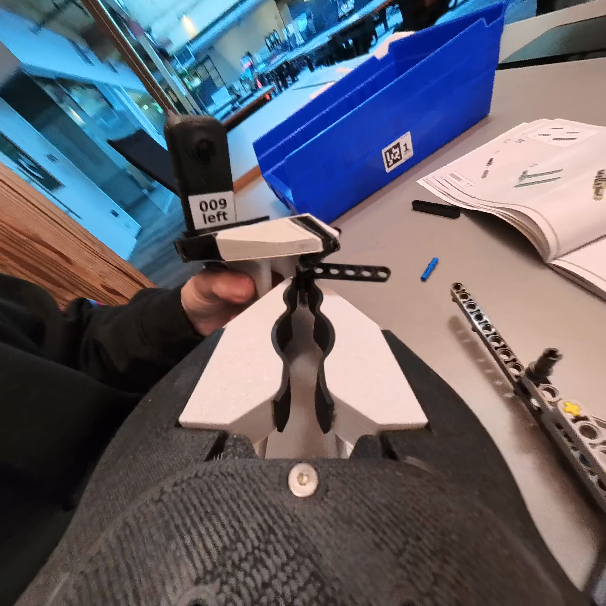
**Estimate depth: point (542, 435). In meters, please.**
Around 0.125 m.

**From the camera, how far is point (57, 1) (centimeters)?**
Maybe 381.2 cm.

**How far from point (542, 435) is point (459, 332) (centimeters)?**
Around 6.9 cm.

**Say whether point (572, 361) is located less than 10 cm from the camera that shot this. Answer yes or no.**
no

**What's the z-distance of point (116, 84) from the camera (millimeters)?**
Somewhere near 4709 mm.

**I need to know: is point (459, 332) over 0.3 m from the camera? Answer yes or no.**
no

